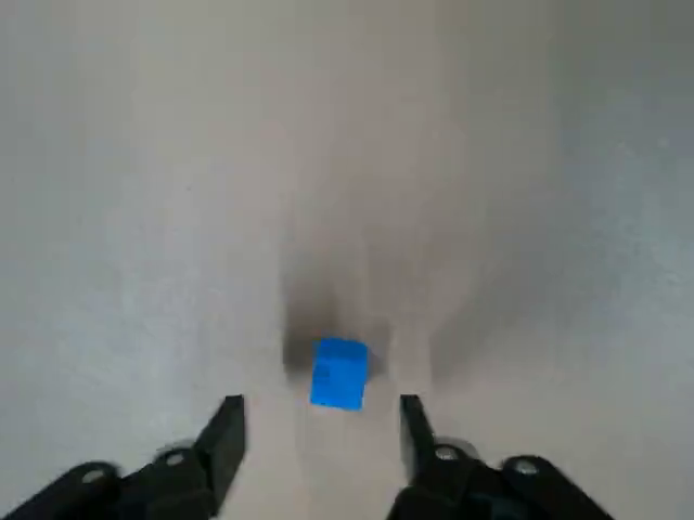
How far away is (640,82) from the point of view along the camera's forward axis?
15.3cm

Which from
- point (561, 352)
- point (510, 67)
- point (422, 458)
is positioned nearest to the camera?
point (422, 458)

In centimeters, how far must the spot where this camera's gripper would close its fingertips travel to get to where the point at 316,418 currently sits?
3.0

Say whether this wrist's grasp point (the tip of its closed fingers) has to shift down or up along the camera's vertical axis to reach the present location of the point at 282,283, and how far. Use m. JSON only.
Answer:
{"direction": "up", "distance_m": 0.046}

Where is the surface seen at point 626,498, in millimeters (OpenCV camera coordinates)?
(124, 106, 186)

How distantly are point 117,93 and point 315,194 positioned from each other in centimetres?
8.3

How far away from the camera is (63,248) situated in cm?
16.9

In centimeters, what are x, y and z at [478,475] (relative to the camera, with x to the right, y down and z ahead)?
(3.1, 5.2, 10.1)

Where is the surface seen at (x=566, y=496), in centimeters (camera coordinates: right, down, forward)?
(4.6, 4.9, 8.7)

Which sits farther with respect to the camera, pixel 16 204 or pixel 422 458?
pixel 16 204

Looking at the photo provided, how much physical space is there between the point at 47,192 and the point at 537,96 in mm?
193

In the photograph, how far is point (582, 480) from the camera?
0.606 ft

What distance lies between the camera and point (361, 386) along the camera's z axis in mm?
153

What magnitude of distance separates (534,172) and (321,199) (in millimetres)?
82

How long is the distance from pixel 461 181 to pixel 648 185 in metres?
0.072

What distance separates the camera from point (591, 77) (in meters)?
0.153

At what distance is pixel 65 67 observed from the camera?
156 millimetres

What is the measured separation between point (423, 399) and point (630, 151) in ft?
0.417

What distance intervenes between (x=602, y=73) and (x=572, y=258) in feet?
0.227

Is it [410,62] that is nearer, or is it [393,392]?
[410,62]

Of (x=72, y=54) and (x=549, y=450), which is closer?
(x=72, y=54)

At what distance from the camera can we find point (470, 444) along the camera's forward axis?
183 millimetres

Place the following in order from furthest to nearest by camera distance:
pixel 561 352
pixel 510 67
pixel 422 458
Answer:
pixel 561 352 → pixel 510 67 → pixel 422 458

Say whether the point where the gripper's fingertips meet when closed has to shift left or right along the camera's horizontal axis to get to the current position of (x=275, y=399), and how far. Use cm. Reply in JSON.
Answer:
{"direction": "left", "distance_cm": 2.3}

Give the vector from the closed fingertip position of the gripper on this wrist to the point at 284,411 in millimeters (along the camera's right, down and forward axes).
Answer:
(-19, 10, 25)

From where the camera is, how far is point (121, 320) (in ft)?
0.572

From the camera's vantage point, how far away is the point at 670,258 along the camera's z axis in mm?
165
